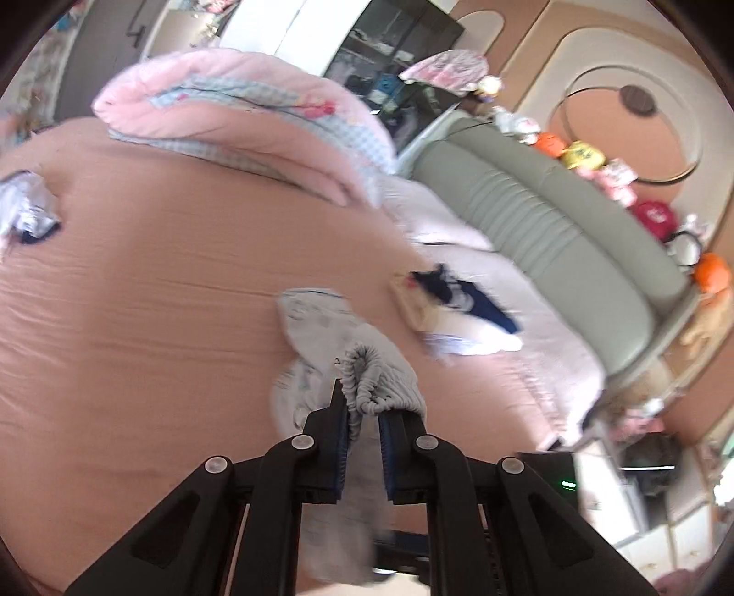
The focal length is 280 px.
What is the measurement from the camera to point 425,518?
246mm

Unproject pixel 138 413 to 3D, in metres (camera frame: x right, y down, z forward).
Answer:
(-0.205, 0.092, 0.187)

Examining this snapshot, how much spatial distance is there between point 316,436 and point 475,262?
35.30 inches

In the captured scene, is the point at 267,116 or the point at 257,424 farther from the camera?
the point at 267,116

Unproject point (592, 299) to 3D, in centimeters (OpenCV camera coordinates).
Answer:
(79.6, -4.8, 74.4)

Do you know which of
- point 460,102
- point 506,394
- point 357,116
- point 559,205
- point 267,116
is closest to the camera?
point 506,394

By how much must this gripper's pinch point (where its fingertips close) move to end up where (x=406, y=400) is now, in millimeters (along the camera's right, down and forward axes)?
(18, -1, -23)

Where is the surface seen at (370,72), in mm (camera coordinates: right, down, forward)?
(62, -1790, 1536)

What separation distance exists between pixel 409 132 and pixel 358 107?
1.759 metres

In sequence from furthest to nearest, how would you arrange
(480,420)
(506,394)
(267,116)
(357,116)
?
1. (357,116)
2. (267,116)
3. (506,394)
4. (480,420)

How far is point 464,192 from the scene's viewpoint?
1200mm

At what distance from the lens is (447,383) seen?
0.434 metres

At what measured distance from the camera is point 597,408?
2.041ft

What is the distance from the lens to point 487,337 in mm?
490

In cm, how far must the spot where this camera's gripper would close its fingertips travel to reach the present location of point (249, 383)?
19.5

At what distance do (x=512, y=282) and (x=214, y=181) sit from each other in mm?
933

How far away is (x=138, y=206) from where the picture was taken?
37.5 centimetres

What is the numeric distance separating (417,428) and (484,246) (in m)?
1.089

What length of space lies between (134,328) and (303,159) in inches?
24.44

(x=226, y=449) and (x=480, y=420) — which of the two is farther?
(x=480, y=420)

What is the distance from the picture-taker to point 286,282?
1.419ft

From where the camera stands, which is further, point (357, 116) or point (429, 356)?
point (357, 116)

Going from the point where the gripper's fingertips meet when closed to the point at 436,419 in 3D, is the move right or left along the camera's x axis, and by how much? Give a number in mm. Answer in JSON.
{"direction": "right", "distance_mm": 104}

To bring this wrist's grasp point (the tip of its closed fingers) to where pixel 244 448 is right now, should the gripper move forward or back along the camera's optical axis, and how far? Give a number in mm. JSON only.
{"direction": "forward", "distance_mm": 94}

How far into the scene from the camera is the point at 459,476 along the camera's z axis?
6.4cm

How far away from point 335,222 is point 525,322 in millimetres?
568

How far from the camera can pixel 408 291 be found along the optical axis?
525 mm
